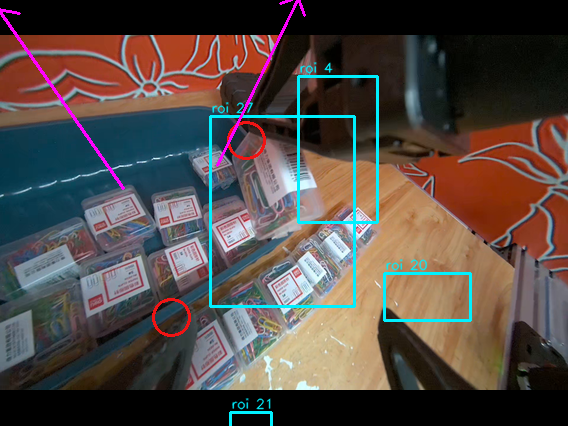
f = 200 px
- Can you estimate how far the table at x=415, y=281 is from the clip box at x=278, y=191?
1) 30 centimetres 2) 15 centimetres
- 1) 30 centimetres
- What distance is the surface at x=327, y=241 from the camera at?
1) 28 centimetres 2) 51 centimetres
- 1) 28 centimetres
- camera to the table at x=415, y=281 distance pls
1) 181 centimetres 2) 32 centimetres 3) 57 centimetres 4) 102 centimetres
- 2) 32 centimetres
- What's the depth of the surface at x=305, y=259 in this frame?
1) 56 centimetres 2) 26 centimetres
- 2) 26 centimetres
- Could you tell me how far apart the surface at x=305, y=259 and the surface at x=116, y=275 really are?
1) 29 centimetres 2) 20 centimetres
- 2) 20 centimetres
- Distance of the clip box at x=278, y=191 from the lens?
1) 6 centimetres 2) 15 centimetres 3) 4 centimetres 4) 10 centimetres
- 2) 15 centimetres
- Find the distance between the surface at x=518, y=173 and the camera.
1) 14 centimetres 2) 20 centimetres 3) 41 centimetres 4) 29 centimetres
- 3) 41 centimetres
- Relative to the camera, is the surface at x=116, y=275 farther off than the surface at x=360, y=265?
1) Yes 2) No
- 2) No
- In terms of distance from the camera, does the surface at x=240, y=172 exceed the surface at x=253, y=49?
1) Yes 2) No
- 2) No
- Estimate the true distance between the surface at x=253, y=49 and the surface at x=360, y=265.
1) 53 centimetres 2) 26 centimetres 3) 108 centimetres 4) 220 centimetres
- 1) 53 centimetres
